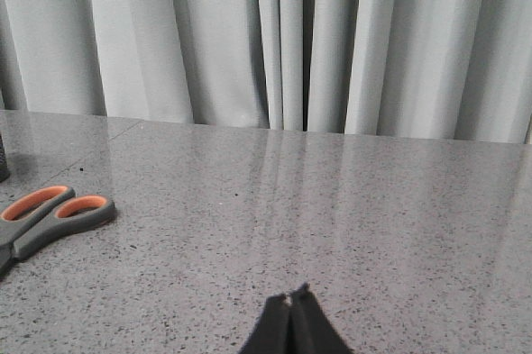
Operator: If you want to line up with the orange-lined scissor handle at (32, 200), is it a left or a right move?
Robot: To center on the orange-lined scissor handle at (32, 200), the arm must translate left.
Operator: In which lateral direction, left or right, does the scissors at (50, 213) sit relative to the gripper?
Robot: Relative to the end effector, the scissors at (50, 213) falls on the left.
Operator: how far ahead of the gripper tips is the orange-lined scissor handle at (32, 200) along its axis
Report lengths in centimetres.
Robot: In the pointing direction, the distance still to close between the jaws and the orange-lined scissor handle at (32, 200) is 25.1 centimeters.
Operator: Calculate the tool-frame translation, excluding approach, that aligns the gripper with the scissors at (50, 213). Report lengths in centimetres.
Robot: Aligning the claw with the scissors at (50, 213) in the tool frame takes 18.2 centimeters left and 5.4 centimeters down.
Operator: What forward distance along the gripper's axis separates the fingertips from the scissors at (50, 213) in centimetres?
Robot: The approach depth from the fingertips to the scissors at (50, 213) is about 22.1 centimeters.
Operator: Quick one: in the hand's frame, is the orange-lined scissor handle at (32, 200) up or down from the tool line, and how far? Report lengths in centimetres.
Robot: The TCP, moving up or down in the end effector's frame to center on the orange-lined scissor handle at (32, 200), needs to go 5.3 centimeters down.
